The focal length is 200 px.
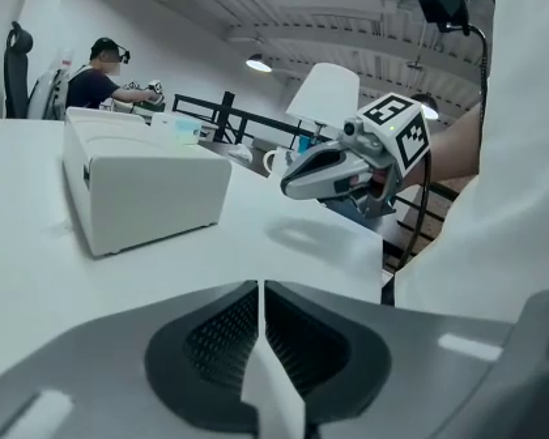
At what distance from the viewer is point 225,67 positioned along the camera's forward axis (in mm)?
3565

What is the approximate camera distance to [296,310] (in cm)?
8.4

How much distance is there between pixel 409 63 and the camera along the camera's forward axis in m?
2.15

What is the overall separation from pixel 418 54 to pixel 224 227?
147.63 inches

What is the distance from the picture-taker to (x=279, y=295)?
96 mm

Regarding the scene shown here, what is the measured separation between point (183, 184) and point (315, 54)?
506.1 centimetres

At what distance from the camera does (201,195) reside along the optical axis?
0.624 feet

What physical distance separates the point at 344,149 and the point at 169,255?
234 mm

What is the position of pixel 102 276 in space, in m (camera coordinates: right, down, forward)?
(-0.118, 0.045, 0.110)

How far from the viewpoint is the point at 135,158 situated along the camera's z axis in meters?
0.12

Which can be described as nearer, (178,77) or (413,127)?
(413,127)

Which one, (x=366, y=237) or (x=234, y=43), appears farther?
(x=234, y=43)

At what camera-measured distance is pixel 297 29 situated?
264.1cm

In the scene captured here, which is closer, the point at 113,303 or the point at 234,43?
the point at 113,303

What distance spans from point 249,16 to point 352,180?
4.58 metres

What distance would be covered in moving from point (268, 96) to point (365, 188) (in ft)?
18.21

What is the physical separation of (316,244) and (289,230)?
44 mm

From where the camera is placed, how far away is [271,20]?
261.0 centimetres

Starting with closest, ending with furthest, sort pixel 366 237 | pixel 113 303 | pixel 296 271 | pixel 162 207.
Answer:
pixel 113 303 → pixel 162 207 → pixel 296 271 → pixel 366 237

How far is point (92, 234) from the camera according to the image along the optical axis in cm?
11.1

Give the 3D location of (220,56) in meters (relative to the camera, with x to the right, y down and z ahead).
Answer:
(-1.177, -3.570, 3.344)

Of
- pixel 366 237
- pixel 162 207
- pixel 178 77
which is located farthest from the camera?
pixel 178 77

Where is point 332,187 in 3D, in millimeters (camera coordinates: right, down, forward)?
(66, -35, 217)
